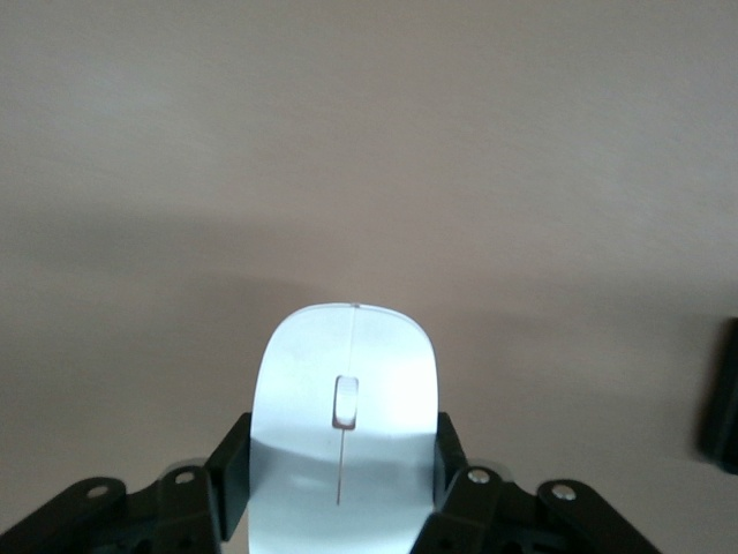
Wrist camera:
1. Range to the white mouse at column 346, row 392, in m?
0.134 meters
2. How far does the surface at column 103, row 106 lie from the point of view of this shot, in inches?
9.4 inches
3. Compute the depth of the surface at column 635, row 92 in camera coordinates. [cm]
21.7 centimeters
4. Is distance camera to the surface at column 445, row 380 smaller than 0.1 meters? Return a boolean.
false
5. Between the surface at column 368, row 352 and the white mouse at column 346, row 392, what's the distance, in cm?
1.4 centimeters
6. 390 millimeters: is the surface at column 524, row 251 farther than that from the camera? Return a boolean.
false
